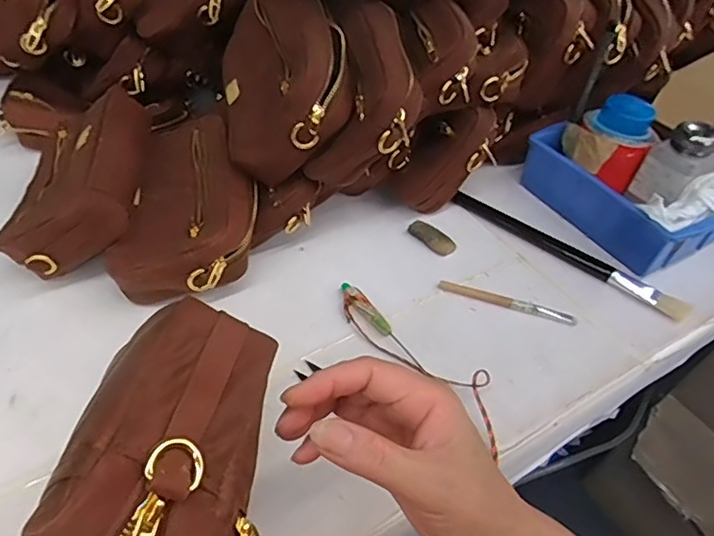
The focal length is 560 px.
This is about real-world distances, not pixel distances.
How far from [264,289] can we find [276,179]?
0.10 metres

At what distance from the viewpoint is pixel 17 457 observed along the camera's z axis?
0.39 m

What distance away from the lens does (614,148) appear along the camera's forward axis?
0.61m

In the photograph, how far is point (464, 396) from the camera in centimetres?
45.1

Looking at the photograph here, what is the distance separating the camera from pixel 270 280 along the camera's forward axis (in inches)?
21.20

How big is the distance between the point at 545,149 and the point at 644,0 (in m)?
0.19

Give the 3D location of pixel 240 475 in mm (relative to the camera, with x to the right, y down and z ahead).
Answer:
(-51, 90, 236)

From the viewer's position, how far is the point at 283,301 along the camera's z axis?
0.52 m

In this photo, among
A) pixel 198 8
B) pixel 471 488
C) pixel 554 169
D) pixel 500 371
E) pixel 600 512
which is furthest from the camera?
pixel 600 512

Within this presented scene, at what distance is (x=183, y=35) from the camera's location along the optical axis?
0.62 m

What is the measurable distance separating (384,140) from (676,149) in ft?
1.05

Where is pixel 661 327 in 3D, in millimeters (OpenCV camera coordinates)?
(289, 57, 541)

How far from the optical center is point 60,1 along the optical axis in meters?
0.57

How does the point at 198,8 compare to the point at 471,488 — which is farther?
the point at 198,8

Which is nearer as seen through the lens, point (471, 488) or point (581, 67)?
point (471, 488)

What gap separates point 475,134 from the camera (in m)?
0.58

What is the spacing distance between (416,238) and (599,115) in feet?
0.83

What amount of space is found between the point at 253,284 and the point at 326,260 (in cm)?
8.0

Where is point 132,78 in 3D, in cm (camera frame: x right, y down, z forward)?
(-25.0, -20.8, 62.8)

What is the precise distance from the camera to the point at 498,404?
0.46 meters

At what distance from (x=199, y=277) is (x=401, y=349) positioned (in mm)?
186

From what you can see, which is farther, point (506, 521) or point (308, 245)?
point (308, 245)

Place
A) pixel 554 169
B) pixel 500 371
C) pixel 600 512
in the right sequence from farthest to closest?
pixel 600 512
pixel 554 169
pixel 500 371
